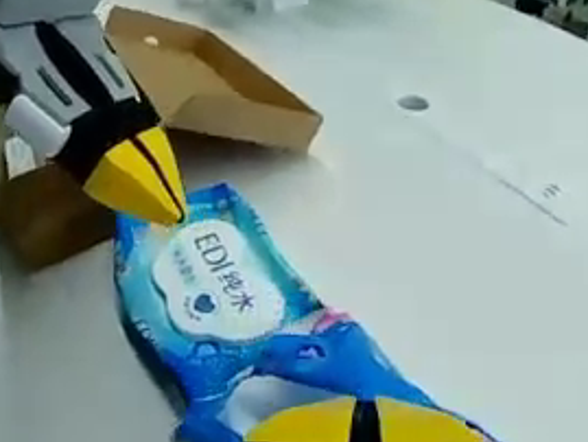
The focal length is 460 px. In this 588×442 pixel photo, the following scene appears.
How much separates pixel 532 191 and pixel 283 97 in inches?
11.01

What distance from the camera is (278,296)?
296 mm

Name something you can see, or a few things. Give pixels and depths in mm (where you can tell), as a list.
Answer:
- box (202,84)
- pack (217,287): 301 mm

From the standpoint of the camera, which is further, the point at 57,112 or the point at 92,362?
the point at 92,362

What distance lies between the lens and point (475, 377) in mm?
280

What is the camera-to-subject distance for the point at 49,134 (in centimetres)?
18.3

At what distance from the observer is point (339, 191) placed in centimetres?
43.0

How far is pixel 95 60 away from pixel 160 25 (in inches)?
16.05

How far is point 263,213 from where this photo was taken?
0.41 m

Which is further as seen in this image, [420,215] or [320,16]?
[320,16]

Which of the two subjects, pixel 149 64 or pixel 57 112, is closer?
pixel 57 112

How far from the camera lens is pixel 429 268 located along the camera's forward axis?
0.35 meters

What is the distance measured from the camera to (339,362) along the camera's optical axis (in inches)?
5.82

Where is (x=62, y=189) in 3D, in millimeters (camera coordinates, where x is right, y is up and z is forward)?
(-182, 21, 330)

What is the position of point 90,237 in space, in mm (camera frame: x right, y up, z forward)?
(-174, -16, 369)

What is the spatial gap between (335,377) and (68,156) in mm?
148

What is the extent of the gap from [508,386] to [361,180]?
0.24 meters

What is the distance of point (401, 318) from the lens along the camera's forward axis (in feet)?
1.05
